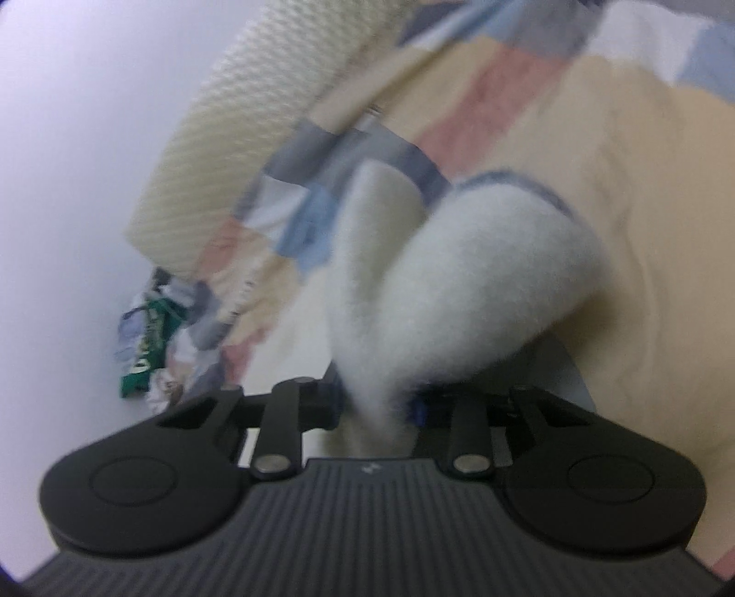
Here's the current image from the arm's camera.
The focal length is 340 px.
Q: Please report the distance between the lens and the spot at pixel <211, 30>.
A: about 870 mm
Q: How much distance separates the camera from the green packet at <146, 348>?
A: about 1137 mm
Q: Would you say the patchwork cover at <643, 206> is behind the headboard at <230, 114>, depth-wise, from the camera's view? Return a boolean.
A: false
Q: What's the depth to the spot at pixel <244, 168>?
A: about 1076 mm
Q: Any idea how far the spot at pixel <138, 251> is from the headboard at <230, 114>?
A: about 697 mm
